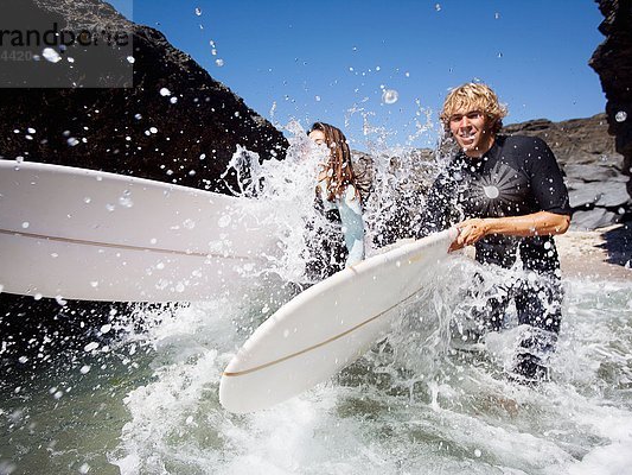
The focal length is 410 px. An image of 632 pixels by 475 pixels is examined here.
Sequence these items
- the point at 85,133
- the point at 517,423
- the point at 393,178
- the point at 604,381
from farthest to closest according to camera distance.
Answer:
the point at 393,178 > the point at 85,133 > the point at 604,381 > the point at 517,423

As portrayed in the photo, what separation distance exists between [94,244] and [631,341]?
14.9 ft

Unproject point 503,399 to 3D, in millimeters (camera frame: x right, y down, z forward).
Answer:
(1092, 944, 2417)

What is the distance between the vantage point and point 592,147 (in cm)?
1950

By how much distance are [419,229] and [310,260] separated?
1.18m

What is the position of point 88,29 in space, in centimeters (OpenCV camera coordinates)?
(-216, -198, 387)

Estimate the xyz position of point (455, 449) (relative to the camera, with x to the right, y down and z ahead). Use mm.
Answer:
(669, 1014, 1980)

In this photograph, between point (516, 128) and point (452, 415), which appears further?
point (516, 128)

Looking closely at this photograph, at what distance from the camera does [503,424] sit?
2202 millimetres

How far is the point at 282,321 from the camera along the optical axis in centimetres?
187

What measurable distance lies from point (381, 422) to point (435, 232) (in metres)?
1.26

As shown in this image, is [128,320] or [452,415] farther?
[128,320]

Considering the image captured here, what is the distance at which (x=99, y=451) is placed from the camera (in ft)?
6.22

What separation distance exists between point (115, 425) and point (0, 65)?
3.15 m

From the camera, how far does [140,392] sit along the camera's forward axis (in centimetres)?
250

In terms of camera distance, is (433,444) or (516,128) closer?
(433,444)

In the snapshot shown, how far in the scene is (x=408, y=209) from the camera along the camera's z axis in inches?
304

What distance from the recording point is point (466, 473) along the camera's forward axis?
182 centimetres

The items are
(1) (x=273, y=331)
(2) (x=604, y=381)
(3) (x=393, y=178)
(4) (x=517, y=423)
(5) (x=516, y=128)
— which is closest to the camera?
(1) (x=273, y=331)

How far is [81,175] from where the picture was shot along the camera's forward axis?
116 inches

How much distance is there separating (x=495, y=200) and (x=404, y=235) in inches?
175

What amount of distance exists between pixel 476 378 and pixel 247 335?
176 cm

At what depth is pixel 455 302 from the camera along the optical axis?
2966 millimetres
